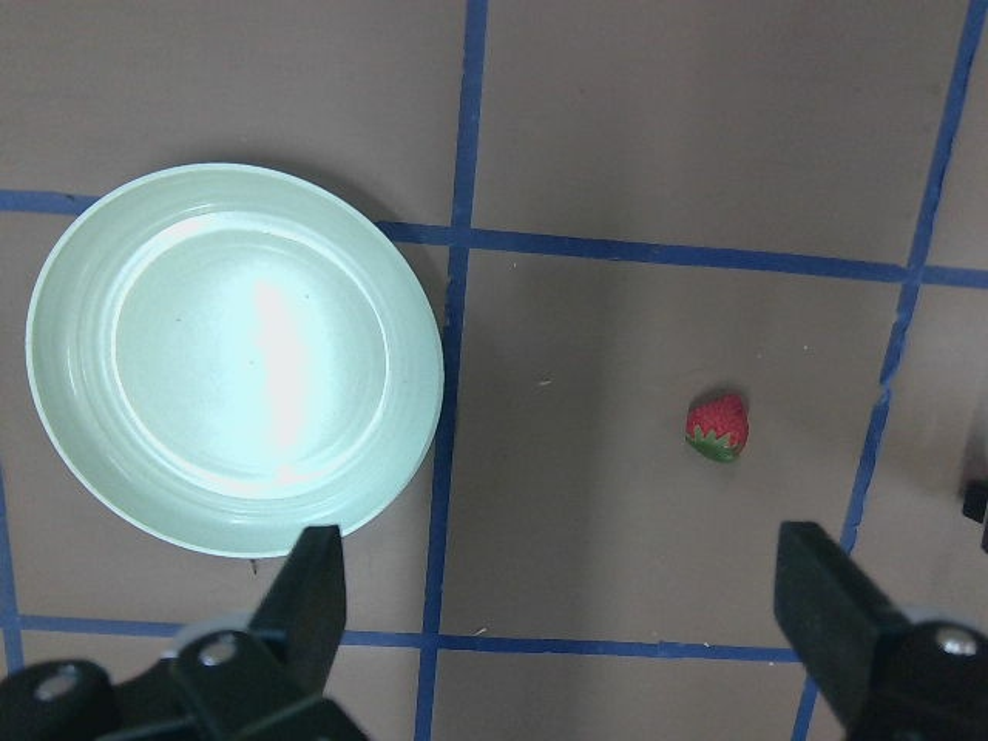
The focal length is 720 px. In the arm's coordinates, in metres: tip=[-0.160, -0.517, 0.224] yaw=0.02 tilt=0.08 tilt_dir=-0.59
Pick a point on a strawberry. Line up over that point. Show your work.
Strawberry: at (715, 423)
Spot straight below the gripper: (508, 334)
Offset right in the image ≈ 0.105 m
Offset up in the image ≈ -0.046 m
Image right, in the arm's axes = (cos(yaw), sin(yaw)) = (cos(0.02), sin(0.02)) = (1.000, 0.020)
Image up, in the arm's axes = (-sin(yaw), cos(yaw)) = (-0.020, 1.000)
Move = offset right × image right + offset up × image up = 0.105 × (1.000, 0.020) + (-0.046) × (-0.020, 1.000) = (0.106, -0.044) m
Goal = tip + move = (-0.160, -0.517) + (0.106, -0.044) = (-0.054, -0.561) m
Length of the move = √(0.106² + (-0.044)²) = 0.115 m
Lined up before the move (within 0.02 m)? 0.115 ≥ 0.02, so no
